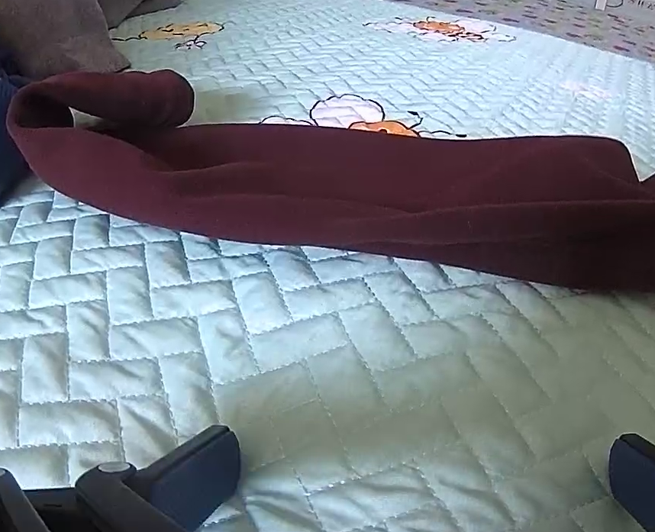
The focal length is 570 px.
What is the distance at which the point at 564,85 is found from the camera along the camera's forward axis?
1.527ft

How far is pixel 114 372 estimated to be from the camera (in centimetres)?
16.0

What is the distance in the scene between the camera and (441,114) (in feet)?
1.182

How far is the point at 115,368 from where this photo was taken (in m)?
0.162

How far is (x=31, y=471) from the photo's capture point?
128mm

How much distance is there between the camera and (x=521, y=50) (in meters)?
0.570

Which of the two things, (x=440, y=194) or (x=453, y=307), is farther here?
(x=440, y=194)

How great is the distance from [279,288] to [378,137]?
4.57 inches

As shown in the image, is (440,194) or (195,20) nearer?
(440,194)

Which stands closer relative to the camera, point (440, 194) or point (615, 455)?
point (615, 455)

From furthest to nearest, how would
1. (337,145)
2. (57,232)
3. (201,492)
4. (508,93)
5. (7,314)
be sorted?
(508,93) → (337,145) → (57,232) → (7,314) → (201,492)

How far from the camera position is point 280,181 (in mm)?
228

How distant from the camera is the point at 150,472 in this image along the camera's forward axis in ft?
0.332

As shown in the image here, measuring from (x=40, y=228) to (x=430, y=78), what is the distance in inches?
12.61

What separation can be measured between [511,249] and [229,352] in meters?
0.098

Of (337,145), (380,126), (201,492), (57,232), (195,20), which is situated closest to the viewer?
(201,492)

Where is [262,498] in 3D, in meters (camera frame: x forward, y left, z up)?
(0.130, 0.017, -0.056)

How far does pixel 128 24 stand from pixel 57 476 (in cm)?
59.1

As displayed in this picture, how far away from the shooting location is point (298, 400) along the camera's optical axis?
0.157 m

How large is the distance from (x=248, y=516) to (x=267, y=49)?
44.6 centimetres

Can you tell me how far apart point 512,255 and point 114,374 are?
135 millimetres

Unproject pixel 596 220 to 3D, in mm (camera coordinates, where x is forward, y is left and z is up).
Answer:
(174, -89, 16)

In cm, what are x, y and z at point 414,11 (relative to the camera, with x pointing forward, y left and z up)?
(72.3, -10.8, 35.3)
